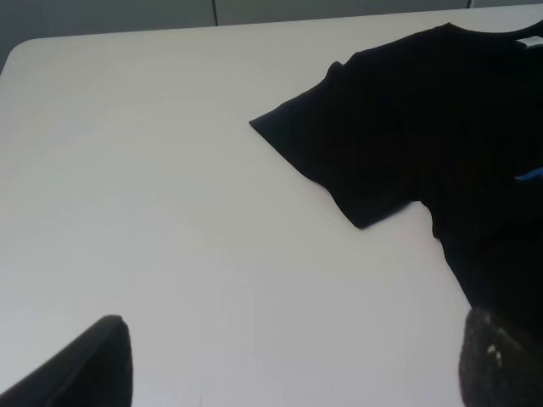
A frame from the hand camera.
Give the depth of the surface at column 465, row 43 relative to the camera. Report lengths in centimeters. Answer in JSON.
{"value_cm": 61.8}
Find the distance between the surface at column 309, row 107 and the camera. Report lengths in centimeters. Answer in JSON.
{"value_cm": 55.8}
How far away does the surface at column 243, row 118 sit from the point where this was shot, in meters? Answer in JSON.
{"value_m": 0.552}
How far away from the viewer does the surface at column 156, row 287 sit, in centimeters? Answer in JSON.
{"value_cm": 42.4}
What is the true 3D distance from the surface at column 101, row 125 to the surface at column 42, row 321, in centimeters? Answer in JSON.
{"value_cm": 22.5}
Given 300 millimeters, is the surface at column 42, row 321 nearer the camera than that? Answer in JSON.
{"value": false}
